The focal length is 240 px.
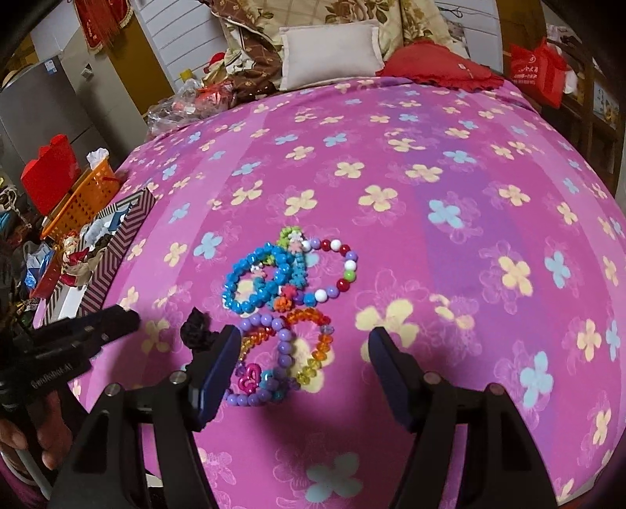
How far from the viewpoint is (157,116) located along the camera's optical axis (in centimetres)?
71.6

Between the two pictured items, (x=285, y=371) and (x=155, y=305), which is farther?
(x=155, y=305)

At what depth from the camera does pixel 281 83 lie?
2.425 ft

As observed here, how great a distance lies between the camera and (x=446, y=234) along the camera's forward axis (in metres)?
0.18

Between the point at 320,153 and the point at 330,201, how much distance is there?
0.11 m

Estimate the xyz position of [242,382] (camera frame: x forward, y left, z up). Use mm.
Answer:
(156, 43, -83)

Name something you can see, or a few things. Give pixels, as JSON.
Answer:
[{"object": "purple-and-rainbow plastic bead bracelet", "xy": [282, 352]}]

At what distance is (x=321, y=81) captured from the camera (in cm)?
68.8

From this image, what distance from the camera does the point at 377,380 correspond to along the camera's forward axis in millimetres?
137

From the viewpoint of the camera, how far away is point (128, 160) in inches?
26.37

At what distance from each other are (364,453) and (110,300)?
35.9cm

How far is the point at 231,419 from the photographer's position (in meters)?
0.14

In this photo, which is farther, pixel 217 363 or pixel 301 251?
pixel 301 251

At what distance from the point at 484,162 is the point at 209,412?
0.36 meters

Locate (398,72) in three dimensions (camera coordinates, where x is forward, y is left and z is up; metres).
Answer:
(0.501, -0.294, 0.593)

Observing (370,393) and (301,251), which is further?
(301,251)

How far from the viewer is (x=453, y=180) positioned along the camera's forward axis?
0.22m

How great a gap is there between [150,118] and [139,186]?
0.51m
